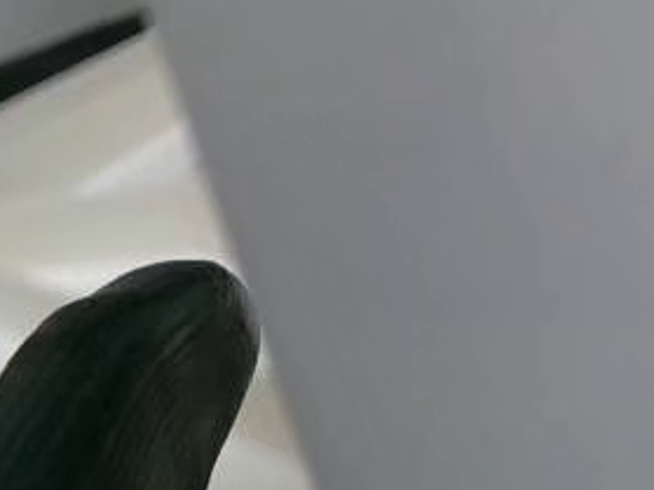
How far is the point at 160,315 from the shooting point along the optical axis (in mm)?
77

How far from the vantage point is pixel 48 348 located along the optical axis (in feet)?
0.25

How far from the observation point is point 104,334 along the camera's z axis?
74 mm

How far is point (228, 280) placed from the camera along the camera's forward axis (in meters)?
0.08

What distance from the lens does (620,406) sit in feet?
0.22

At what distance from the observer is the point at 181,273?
83mm
